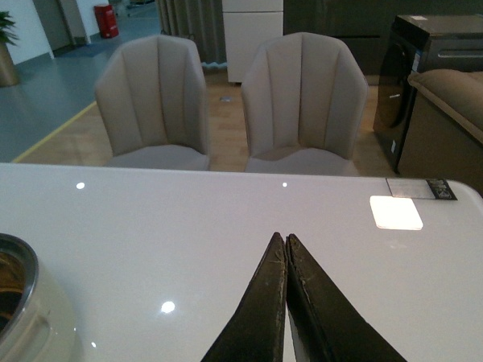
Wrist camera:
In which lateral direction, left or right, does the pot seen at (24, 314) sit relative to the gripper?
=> left
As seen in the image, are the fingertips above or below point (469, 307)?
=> above
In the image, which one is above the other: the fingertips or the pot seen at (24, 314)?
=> the fingertips
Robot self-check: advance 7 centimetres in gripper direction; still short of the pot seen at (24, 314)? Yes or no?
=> yes
